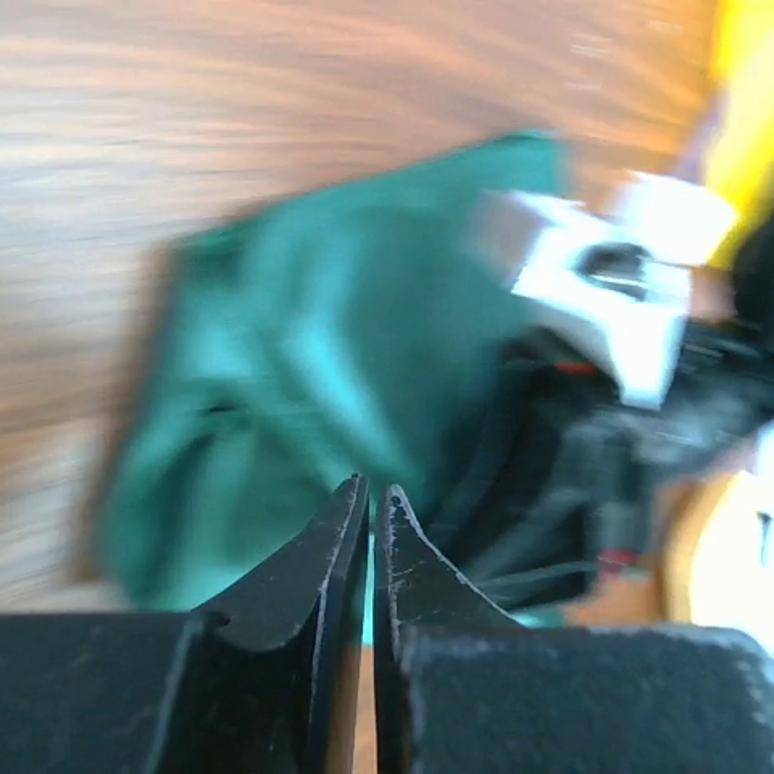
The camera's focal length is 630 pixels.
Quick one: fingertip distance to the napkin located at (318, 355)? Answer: ~91mm
